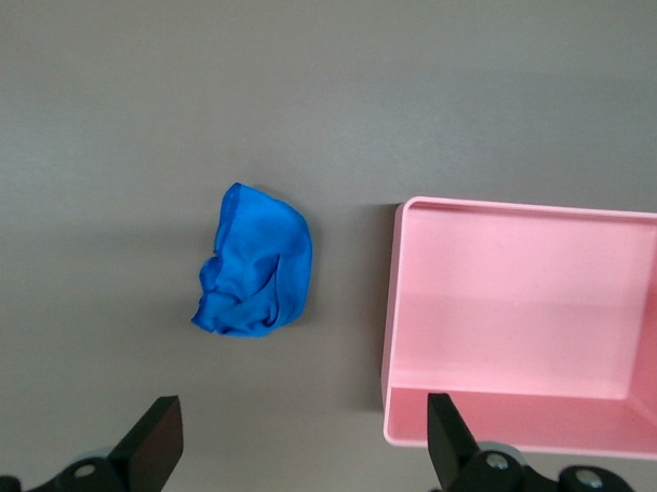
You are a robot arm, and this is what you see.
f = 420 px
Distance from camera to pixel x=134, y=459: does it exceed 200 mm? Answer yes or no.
no

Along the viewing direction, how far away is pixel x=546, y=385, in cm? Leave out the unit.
50.1

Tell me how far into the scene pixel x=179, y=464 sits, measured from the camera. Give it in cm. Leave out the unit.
52.6

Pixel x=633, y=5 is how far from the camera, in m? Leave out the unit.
0.438

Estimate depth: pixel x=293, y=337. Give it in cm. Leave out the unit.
50.0

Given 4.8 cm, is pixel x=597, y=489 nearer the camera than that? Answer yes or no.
no

